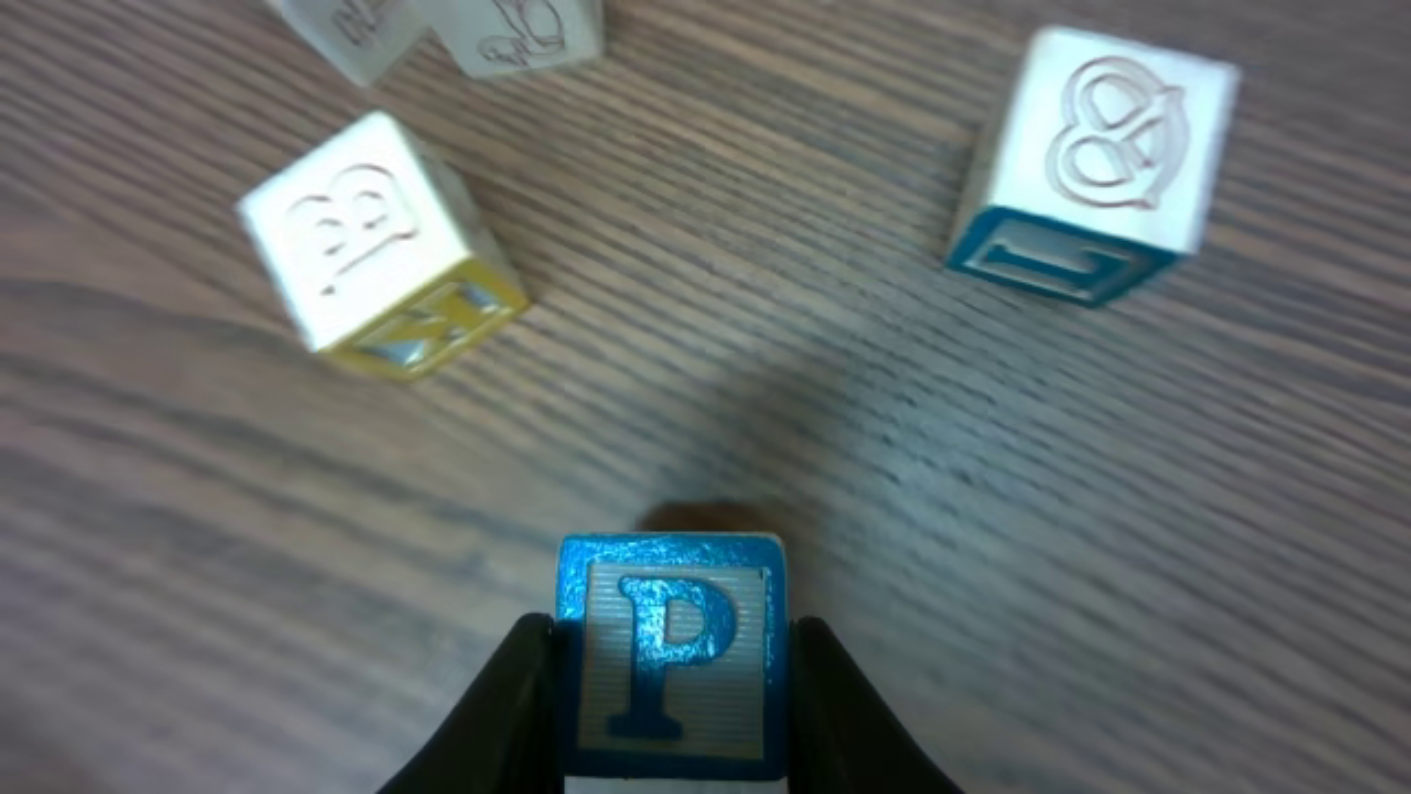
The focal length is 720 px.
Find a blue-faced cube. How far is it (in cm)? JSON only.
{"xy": [673, 614], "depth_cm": 8.7}
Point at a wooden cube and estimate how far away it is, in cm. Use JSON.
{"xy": [375, 241], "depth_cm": 11.2}
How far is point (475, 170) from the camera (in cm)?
14.7
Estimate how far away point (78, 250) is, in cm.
15.4
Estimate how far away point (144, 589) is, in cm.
14.1
